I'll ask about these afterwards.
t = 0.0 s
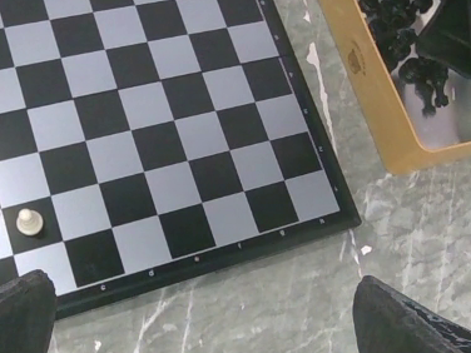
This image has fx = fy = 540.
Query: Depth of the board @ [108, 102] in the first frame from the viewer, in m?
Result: Relative to the camera, the board @ [108, 102] in the first frame sits at a depth of 0.382 m.
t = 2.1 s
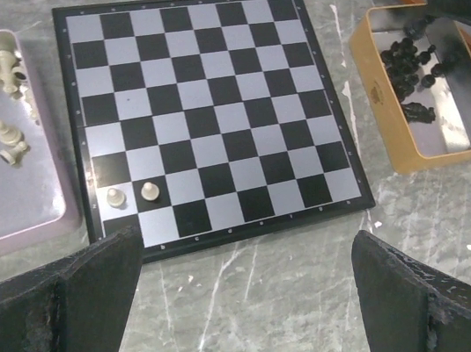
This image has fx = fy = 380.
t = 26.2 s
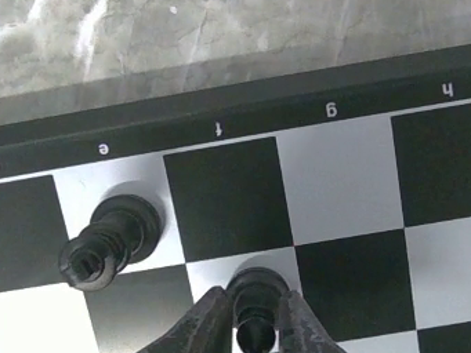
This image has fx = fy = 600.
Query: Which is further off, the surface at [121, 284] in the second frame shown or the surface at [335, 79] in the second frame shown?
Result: From the camera's viewpoint, the farther of the surface at [121, 284] in the second frame shown and the surface at [335, 79] in the second frame shown is the surface at [335, 79] in the second frame shown.
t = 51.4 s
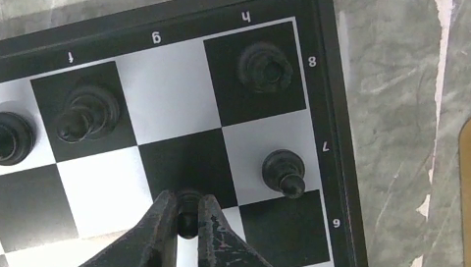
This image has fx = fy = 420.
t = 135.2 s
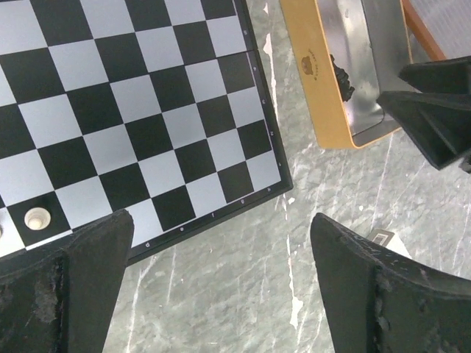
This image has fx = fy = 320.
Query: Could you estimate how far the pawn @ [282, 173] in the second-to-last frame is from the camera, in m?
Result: The image puts the pawn @ [282, 173] in the second-to-last frame at a depth of 0.151 m.
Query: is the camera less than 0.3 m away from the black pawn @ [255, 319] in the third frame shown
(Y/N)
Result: Y
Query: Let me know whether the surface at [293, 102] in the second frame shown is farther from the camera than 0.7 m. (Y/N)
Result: N
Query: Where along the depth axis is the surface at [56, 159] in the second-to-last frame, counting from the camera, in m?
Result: The scene depth at the surface at [56, 159] in the second-to-last frame is 0.154 m.
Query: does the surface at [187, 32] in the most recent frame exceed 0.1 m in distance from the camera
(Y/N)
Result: Y
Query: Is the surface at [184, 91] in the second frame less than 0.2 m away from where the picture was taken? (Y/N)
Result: N
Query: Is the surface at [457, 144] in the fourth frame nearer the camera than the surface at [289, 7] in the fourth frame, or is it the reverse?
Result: Measured from the camera, the closer of the surface at [457, 144] in the fourth frame and the surface at [289, 7] in the fourth frame is the surface at [289, 7] in the fourth frame.
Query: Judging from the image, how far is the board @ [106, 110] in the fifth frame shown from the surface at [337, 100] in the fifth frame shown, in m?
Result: The board @ [106, 110] in the fifth frame shown and the surface at [337, 100] in the fifth frame shown sit about 0.212 m from each other.
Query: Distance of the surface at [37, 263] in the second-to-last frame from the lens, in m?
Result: The scene depth at the surface at [37, 263] in the second-to-last frame is 0.163 m.
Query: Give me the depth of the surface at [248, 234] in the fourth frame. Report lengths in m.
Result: The scene depth at the surface at [248, 234] in the fourth frame is 0.166 m.
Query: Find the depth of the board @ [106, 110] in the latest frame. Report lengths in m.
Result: The board @ [106, 110] in the latest frame lies at roughly 0.242 m from the camera.
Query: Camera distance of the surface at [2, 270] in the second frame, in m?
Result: Judging by eye, the surface at [2, 270] in the second frame is 0.345 m from the camera.
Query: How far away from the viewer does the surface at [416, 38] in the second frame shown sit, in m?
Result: The scene depth at the surface at [416, 38] in the second frame shown is 0.485 m.
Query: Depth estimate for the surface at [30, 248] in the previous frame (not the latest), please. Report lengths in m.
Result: The surface at [30, 248] in the previous frame (not the latest) lies at roughly 0.161 m from the camera.
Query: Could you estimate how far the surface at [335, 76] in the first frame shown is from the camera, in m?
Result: The surface at [335, 76] in the first frame shown is at a depth of 0.452 m.
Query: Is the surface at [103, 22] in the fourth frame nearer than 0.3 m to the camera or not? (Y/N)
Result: Y
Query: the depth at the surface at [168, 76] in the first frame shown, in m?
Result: The depth of the surface at [168, 76] in the first frame shown is 0.399 m.
